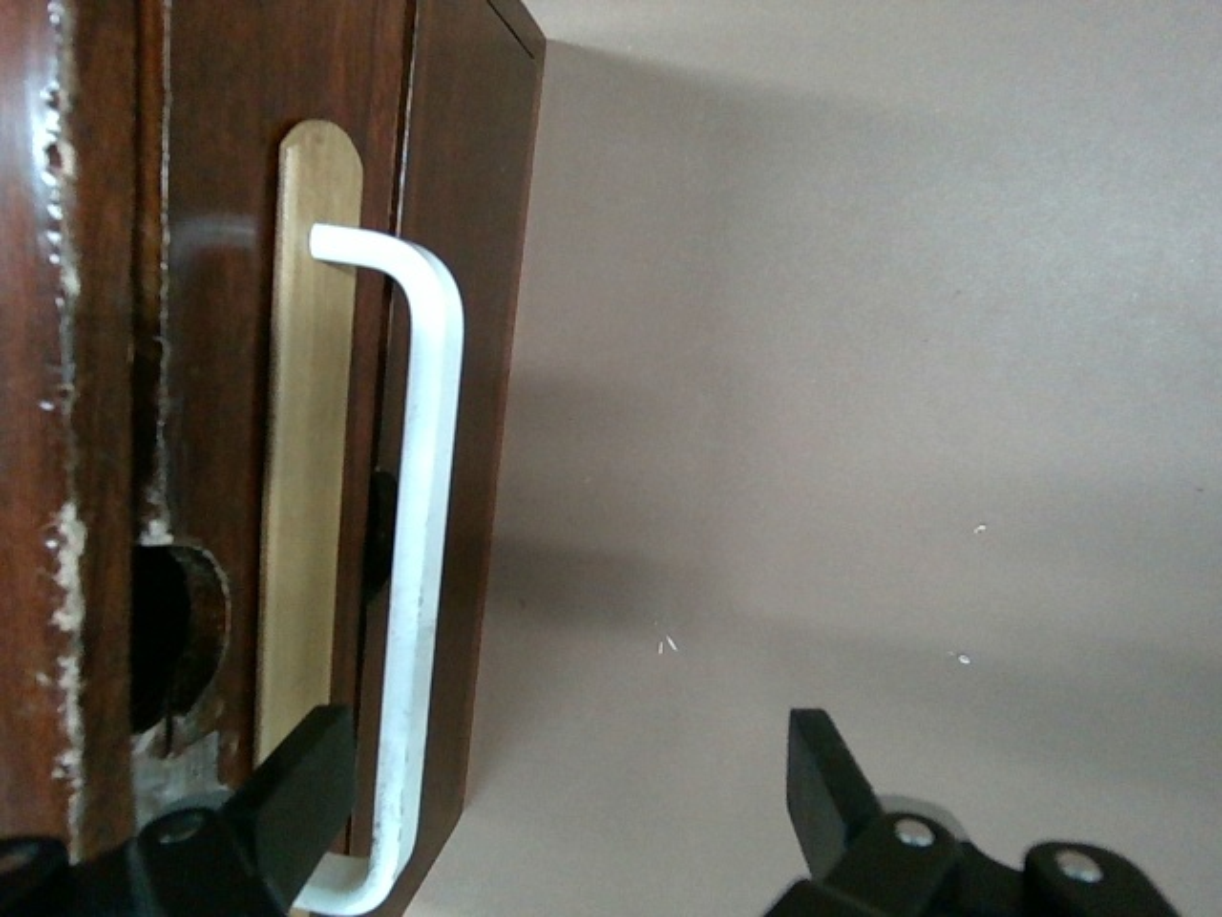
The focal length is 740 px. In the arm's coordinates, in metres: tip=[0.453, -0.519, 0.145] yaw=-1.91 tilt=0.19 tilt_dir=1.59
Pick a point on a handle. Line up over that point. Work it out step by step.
Handle: pixel (346, 883)
Going straight down, the gripper lands at: (657, 556)
Gap right in the image: about -0.059 m
Gap up in the image: about -0.043 m
Image right, in the arm's axes = (cos(yaw), sin(yaw)) = (cos(-1.91), sin(-1.91)) = (-0.333, -0.943)
Image up, in the arm's axes = (-sin(yaw), cos(yaw)) = (0.943, -0.333)
Move = gap right * image right + gap up * image up = -0.059 * (-0.333, -0.943) + (-0.043) * (0.943, -0.333) = (-0.021, 0.070) m
Target = tip + move = (0.453, -0.519) + (-0.021, 0.070) = (0.432, -0.449) m
Distance to move = sqrt((-0.021)^2 + 0.070^2) = 0.073 m
Lined up before the move (within 0.02 m)? 0.073 >= 0.02, so no
